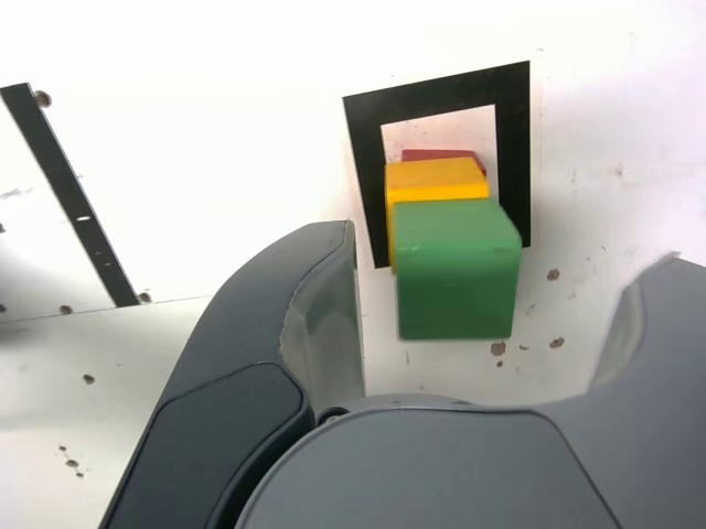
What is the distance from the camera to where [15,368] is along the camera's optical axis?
344 millimetres

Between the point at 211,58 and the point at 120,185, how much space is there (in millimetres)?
98

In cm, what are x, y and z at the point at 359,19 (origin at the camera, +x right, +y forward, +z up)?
(0.5, 21.4, 12.3)

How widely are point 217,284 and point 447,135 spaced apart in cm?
17.7

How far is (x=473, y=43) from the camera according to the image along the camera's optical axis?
0.215 m

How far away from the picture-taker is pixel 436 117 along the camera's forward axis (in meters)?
0.233

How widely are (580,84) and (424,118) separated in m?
0.081

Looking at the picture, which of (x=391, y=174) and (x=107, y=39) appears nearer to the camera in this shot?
(x=391, y=174)

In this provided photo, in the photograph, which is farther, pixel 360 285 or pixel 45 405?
pixel 45 405

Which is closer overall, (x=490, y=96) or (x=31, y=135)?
(x=490, y=96)

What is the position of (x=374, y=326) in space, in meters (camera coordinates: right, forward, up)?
(0.017, 0.301, -0.043)

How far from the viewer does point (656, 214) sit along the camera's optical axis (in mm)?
250

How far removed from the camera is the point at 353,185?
0.254 m

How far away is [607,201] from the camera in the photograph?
249mm

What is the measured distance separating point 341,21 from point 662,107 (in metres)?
0.173

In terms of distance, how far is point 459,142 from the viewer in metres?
0.239

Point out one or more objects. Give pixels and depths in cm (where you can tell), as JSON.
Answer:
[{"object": "red cube", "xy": [434, 154]}, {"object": "yellow cube", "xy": [434, 183]}, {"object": "green cube", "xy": [458, 270]}, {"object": "thin black strip", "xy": [67, 190], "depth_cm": 26.7}]

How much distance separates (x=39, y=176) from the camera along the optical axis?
0.265m
